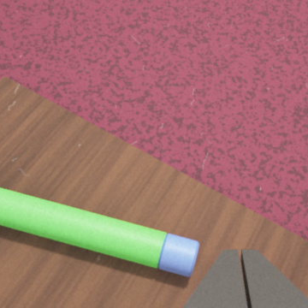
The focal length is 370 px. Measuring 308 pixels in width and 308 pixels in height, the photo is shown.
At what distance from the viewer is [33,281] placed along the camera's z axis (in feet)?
0.540

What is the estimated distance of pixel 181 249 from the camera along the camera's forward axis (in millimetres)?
154

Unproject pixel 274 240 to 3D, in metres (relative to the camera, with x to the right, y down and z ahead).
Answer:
(0.056, 0.040, 0.170)

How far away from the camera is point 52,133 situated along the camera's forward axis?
0.654ft

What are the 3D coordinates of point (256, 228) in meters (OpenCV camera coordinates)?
(0.048, 0.036, 0.173)

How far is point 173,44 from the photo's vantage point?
23.2 centimetres

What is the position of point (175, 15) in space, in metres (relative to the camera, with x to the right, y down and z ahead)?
(0.014, -0.090, 0.244)

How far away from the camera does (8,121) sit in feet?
0.666

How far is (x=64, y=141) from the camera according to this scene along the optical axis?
197mm

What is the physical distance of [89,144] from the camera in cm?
19.6

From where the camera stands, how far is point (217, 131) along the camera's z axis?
202mm

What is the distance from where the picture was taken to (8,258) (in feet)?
0.556
